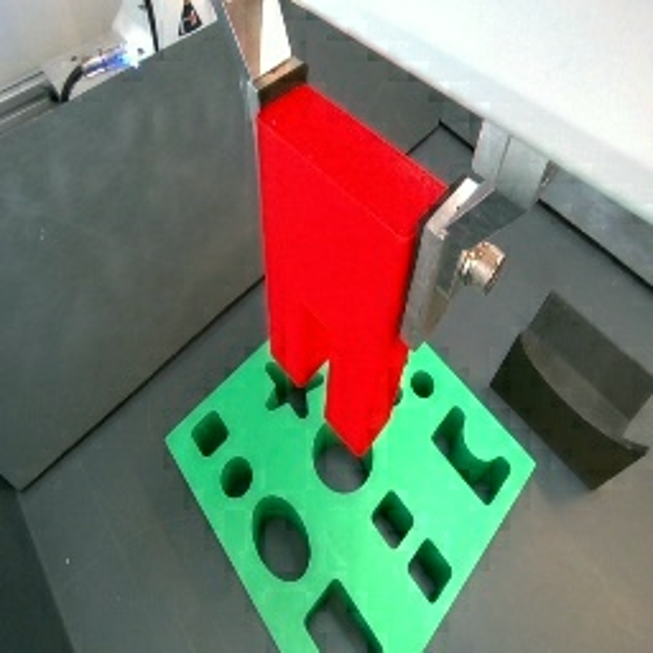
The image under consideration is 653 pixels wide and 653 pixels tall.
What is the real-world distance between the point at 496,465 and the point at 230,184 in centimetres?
34.3

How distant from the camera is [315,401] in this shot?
1.202 ft

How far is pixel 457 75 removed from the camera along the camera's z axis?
7.3 centimetres

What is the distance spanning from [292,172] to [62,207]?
320 millimetres

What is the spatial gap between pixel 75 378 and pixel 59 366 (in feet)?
0.053

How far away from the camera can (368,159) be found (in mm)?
126

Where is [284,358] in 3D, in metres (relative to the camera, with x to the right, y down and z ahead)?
(-0.017, 0.011, 0.204)

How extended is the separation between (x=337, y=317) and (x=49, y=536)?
358mm

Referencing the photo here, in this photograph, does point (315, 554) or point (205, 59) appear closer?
point (315, 554)

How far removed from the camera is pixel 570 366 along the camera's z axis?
1.426 feet

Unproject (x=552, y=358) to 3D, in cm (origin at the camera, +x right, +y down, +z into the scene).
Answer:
(25.8, 2.4, 43.9)

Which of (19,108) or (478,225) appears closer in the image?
(478,225)

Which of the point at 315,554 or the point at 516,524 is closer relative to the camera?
the point at 315,554

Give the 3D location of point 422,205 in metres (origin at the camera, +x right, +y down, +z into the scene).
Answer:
(0.030, -0.027, 0.117)

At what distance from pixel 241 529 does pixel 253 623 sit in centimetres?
6.8

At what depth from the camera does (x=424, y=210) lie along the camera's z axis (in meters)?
0.116

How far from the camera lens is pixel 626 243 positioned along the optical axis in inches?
20.49

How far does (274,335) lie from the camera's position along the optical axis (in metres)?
0.201

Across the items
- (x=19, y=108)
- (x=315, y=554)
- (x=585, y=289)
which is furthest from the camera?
(x=19, y=108)

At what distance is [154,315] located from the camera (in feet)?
1.361

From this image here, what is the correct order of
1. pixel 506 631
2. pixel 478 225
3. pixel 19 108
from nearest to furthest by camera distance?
pixel 478 225 < pixel 506 631 < pixel 19 108

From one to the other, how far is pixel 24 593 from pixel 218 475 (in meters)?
0.163

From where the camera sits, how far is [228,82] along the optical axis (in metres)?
0.426
